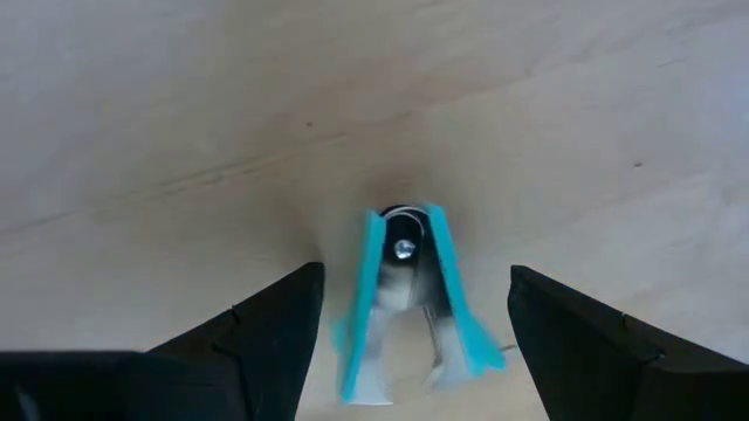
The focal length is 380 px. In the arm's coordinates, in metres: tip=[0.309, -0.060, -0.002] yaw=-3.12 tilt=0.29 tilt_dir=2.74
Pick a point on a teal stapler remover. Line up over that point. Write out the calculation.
Teal stapler remover: pixel (370, 283)
Going straight down, the gripper lands at: (413, 280)
Error right in the picture ≈ -0.015 m
Error up in the picture ≈ 0.007 m
Picture right, in the arm's axes = (cos(yaw), sin(yaw)) = (cos(-3.12), sin(-3.12)) = (-1.000, -0.022)
Picture up, in the arm's axes = (-sin(yaw), cos(yaw)) = (0.022, -1.000)
Move = error right * picture right + error up * picture up = -0.015 * (-1.000, -0.022) + 0.007 * (0.022, -1.000) = (0.015, -0.007) m
Target = tip + move = (0.309, -0.060) + (0.015, -0.007) = (0.324, -0.067) m
Length of the move = sqrt(0.015^2 + (-0.007)^2) = 0.017 m
Lined up to begin with (within 0.02 m)? 0.017 < 0.02, so yes
